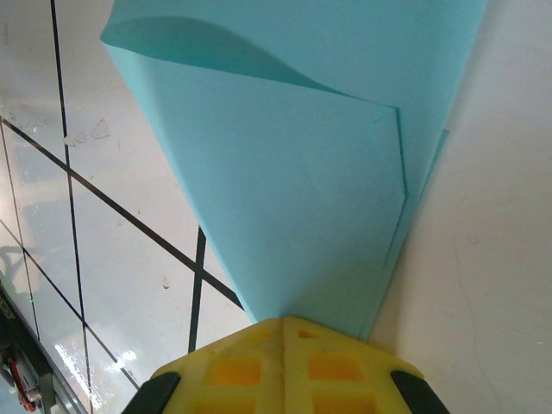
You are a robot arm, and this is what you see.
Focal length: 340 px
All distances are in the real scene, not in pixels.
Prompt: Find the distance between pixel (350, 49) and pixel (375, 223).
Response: Close to 3.4 centimeters.

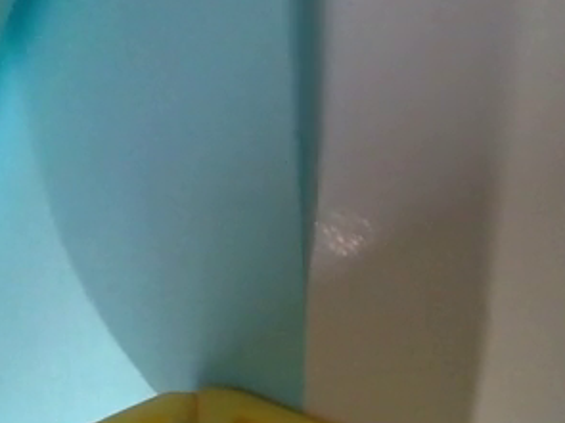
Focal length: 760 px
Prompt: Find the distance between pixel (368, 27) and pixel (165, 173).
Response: Close to 3.4 centimeters.

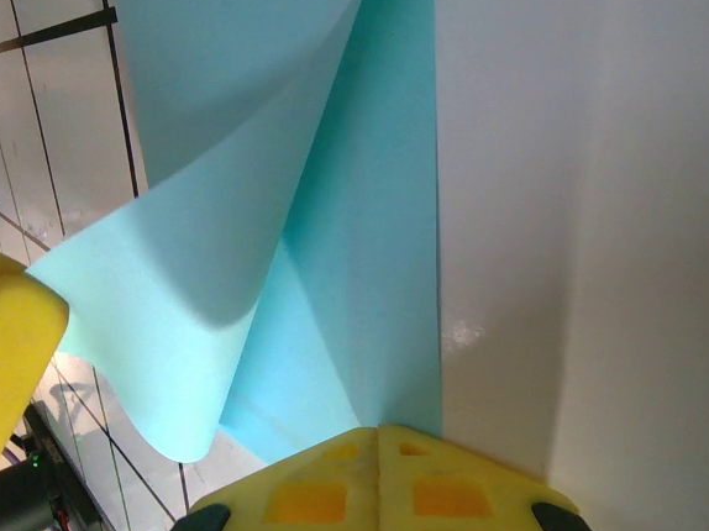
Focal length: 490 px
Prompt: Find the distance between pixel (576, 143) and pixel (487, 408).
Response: Close to 4.1 centimeters.

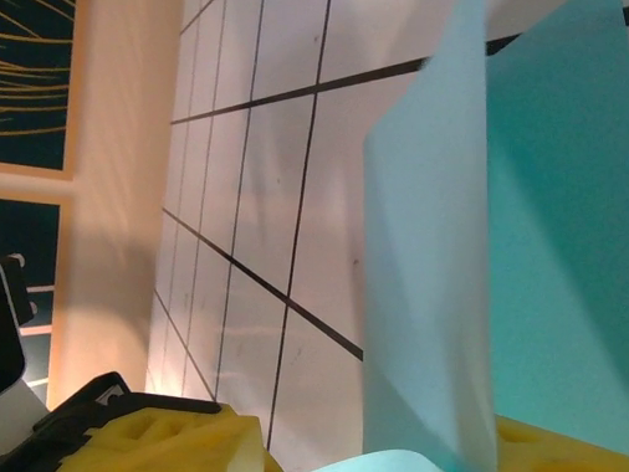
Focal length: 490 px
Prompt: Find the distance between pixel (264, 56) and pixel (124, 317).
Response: Close to 50.0 centimeters.

